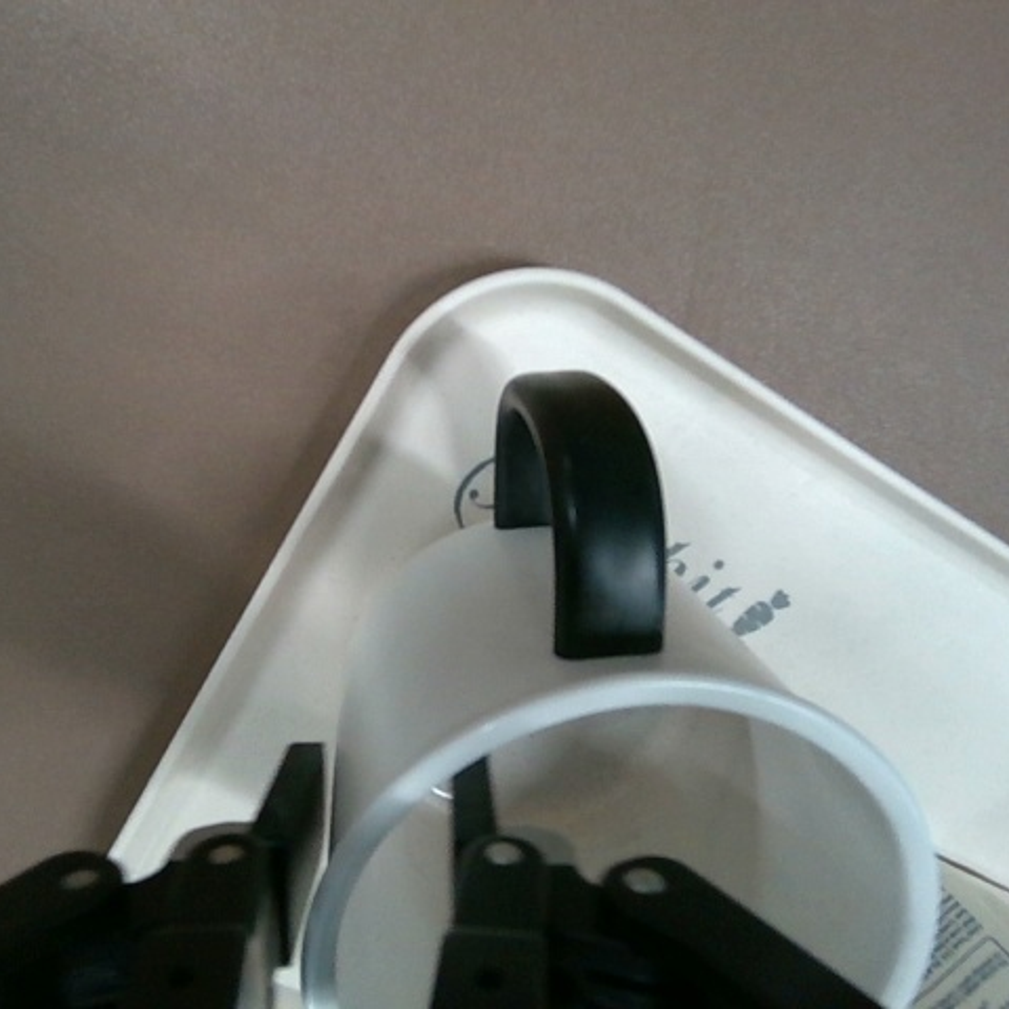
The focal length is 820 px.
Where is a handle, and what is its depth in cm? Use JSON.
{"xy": [591, 505], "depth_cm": 10.6}
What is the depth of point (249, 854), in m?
0.119
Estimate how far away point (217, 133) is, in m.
0.159
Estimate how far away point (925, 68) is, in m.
0.166
